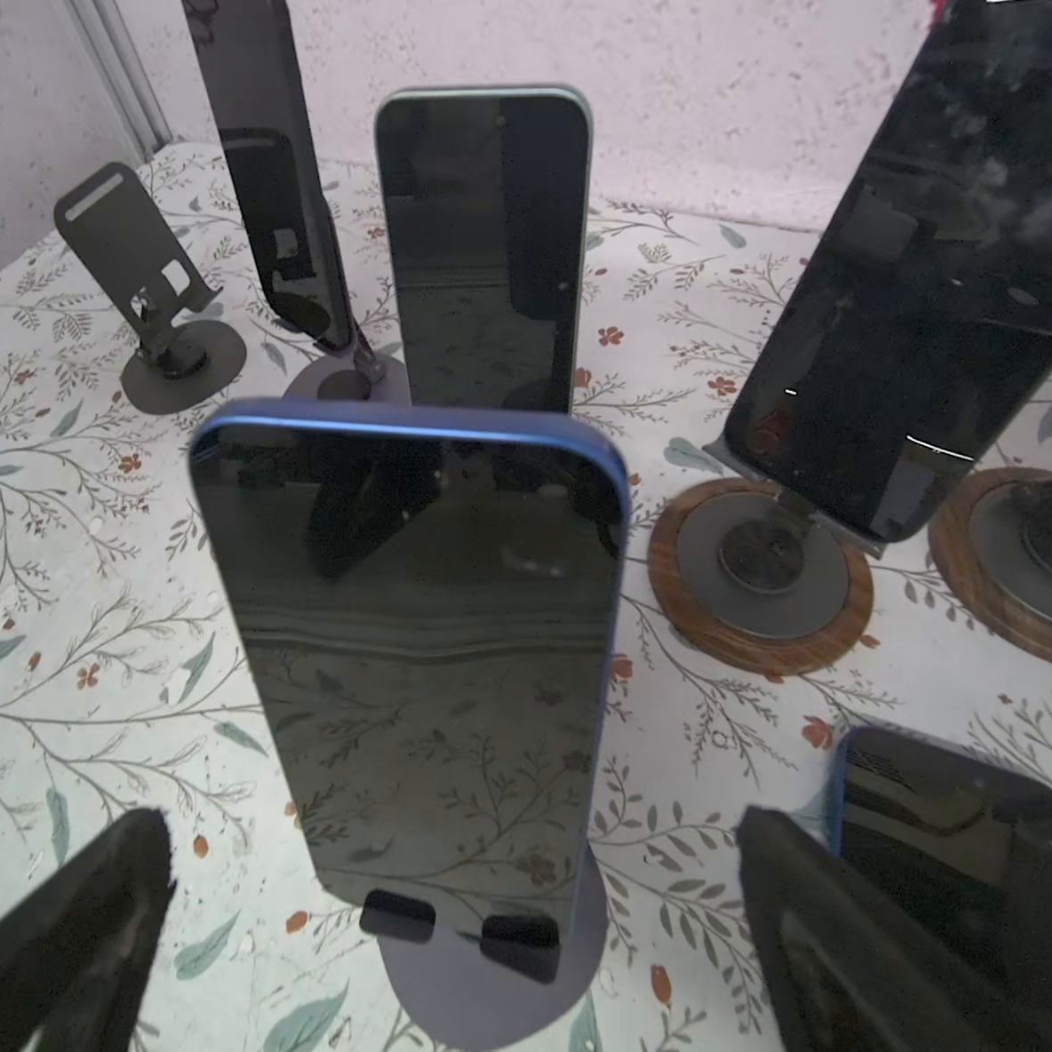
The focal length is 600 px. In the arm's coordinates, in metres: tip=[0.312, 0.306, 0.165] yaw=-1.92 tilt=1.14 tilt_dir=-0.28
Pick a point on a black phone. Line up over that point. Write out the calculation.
Black phone: at (952, 832)
Spot straight below the gripper: (495, 901)
Offset right in the picture ≈ 0.150 m
Offset up in the picture ≈ 0.023 m
Picture right, in the arm's axes = (cos(yaw), sin(yaw)) = (cos(-1.92), sin(-1.92)) = (-0.342, -0.940)
Picture up, in the arm's axes = (-sin(yaw), cos(yaw)) = (0.940, -0.342)
Move = offset right * picture right + offset up * picture up = 0.150 * (-0.342, -0.940) + 0.023 * (0.940, -0.342) = (-0.030, -0.149) m
New position = tip + move = (0.312, 0.306) + (-0.030, -0.149) = (0.282, 0.157) m
Length of the move = sqrt((-0.030)^2 + (-0.149)^2) = 0.152 m
Lined up before the move (within 0.02 m)? 0.152 >= 0.02, so no
